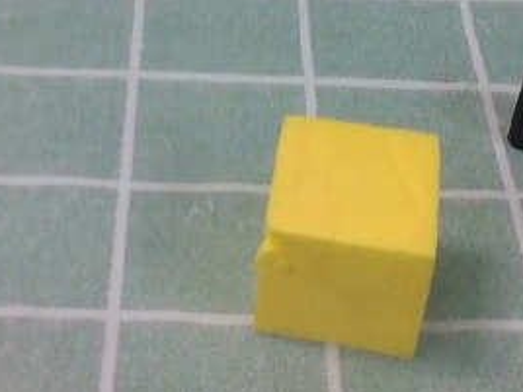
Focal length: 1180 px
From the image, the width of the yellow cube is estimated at 3.4 cm.
